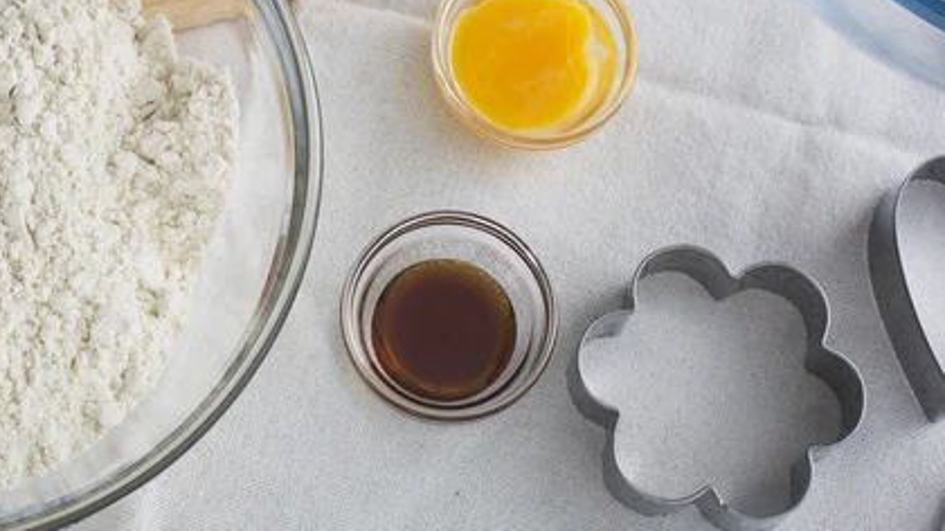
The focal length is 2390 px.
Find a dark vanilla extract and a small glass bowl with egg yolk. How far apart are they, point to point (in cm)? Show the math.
Dark vanilla extract: at (444, 329), depth ~ 70.5 cm
Small glass bowl with egg yolk: at (534, 50), depth ~ 71.0 cm
Gap in the image plane ~ 8.7 cm
Depth gap = 71.0 - 70.5 = 0.5 cm
Distance = sqrt(gap in the image plane**2 + depth gap**2) = sqrt(8.7**2 + 0.5**2) = 8.7 cm
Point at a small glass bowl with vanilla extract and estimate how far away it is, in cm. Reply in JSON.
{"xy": [448, 316], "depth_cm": 70.5}
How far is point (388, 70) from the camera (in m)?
0.723
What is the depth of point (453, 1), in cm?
71.2
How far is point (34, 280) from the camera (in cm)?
59.5
